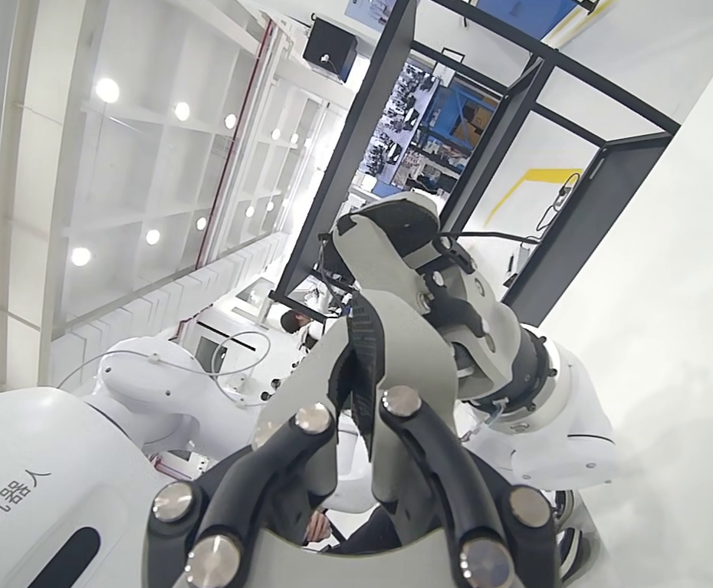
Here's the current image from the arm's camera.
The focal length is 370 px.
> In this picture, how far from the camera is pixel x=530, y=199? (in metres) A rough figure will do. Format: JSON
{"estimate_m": 2.44}
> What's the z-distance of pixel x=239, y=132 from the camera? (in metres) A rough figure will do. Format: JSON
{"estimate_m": 4.28}
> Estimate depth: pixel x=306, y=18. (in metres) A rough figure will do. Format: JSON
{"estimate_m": 3.16}
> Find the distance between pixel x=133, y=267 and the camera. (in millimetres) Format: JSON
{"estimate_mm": 3863}
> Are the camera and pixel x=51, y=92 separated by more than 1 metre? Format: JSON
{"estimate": true}
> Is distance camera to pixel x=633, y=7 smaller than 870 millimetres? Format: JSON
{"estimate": false}
